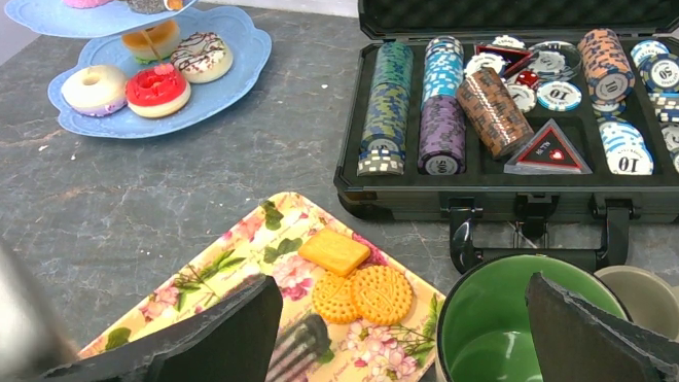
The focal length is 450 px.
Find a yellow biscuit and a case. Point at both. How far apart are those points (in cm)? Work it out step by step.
Yellow biscuit: pixel (337, 253), depth: about 36.4 cm
Case: pixel (404, 14), depth: about 47.1 cm
Difference in the image plane: about 25.6 cm
Depth difference = 47.1 - 36.4 = 10.7 cm
Straight-line distance = sqrt(difference in the image plane^2 + depth difference^2) = sqrt(25.6^2 + 10.7^2) = 27.7 cm
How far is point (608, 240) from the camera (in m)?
0.340
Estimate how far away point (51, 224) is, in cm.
43.2
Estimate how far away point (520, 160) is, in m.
0.373
